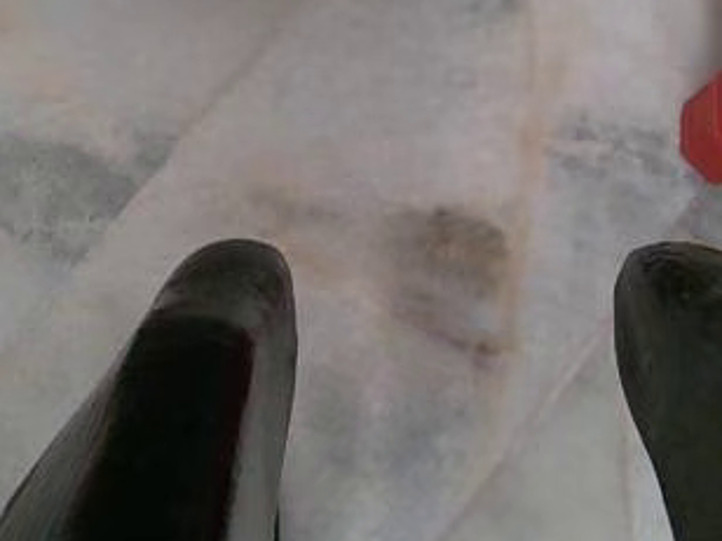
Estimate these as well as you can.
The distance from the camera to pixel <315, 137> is 69 centimeters.
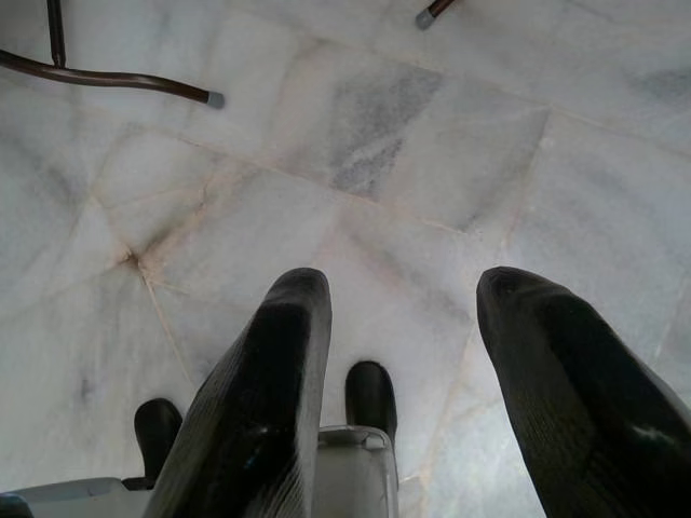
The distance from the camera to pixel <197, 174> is 73 centimeters.
